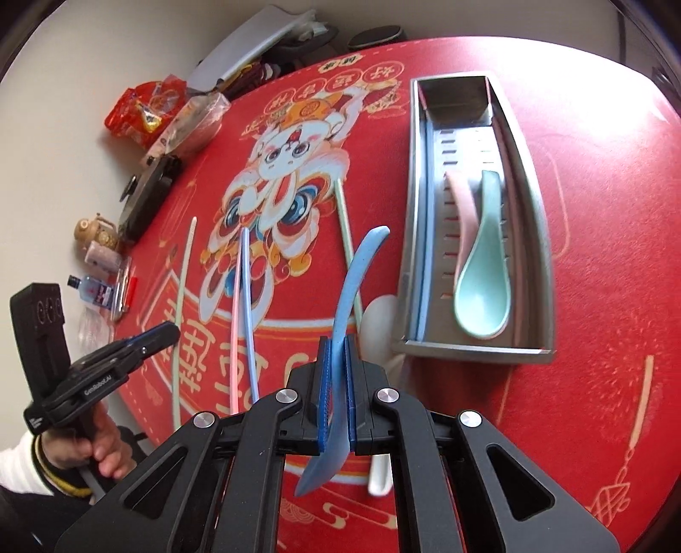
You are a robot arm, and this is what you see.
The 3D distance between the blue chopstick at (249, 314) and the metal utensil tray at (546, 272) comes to ten inches.
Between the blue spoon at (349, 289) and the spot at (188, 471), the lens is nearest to the spot at (188, 471).
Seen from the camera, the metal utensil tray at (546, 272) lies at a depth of five inches.
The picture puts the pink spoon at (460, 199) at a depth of seven inches.
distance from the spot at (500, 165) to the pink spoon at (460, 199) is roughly three inches
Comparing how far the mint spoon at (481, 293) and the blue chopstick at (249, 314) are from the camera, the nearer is the mint spoon.
